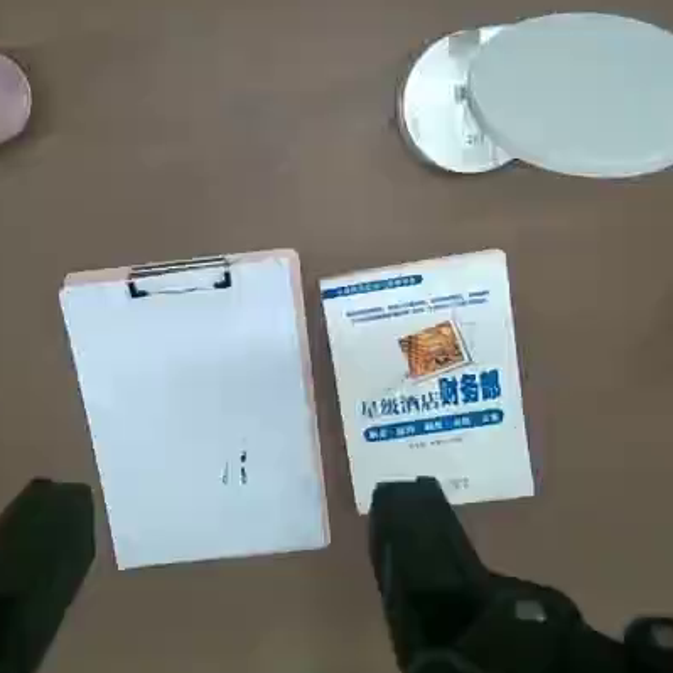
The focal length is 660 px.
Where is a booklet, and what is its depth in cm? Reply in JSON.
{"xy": [429, 380], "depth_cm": 61.1}
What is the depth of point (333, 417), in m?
0.64
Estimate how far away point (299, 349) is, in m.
0.62
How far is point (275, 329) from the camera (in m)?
0.61
